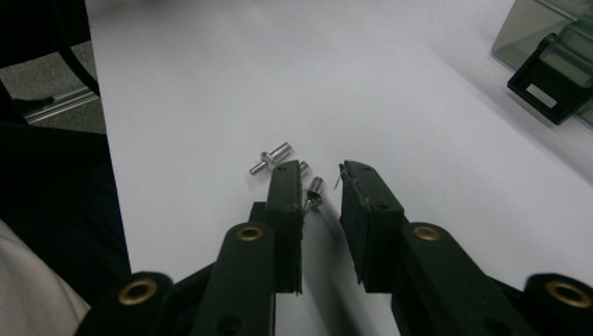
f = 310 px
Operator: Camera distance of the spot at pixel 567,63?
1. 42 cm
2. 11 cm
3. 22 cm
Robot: 2
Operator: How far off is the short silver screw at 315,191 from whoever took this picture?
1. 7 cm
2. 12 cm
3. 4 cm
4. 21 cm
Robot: 2
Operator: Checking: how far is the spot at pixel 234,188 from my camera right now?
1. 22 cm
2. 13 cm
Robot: 2
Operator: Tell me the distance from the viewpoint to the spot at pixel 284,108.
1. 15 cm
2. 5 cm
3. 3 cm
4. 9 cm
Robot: 1
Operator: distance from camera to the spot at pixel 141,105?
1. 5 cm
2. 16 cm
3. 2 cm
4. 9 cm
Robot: 2
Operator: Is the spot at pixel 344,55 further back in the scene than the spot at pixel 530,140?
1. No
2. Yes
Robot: 2
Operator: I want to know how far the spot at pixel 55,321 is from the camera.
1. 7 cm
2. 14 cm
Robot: 2
